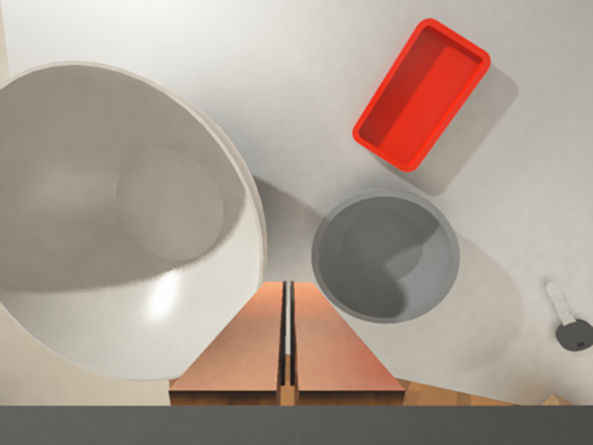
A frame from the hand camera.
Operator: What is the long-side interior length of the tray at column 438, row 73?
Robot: about 6 cm
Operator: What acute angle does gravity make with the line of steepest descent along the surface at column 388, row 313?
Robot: about 9°
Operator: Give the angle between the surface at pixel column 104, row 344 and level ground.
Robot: about 74°
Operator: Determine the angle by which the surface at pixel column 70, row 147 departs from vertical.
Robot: about 40°
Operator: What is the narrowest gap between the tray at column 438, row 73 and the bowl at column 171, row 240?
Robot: about 6 cm
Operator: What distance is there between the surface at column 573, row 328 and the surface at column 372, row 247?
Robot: about 13 cm
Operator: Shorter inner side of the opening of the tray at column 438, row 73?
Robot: about 4 cm
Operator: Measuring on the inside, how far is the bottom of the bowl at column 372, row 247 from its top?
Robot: about 2 cm
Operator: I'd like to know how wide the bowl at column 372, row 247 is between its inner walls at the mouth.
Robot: about 7 cm
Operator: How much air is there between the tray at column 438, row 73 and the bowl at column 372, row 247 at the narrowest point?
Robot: about 1 cm
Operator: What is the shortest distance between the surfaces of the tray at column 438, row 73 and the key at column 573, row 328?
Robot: about 11 cm
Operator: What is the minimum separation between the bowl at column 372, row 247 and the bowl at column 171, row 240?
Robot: about 3 cm
